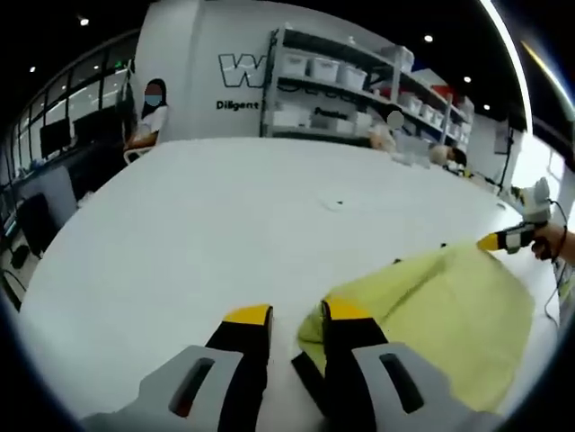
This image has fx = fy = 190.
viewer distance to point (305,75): 1625 millimeters
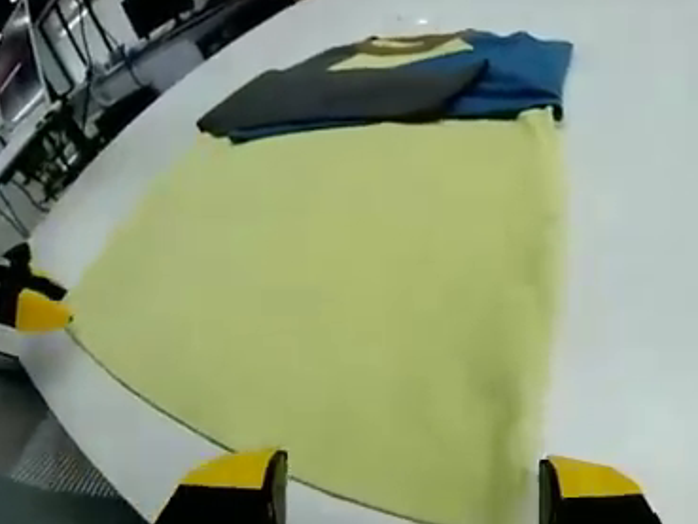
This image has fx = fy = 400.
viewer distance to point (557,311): 145 millimeters
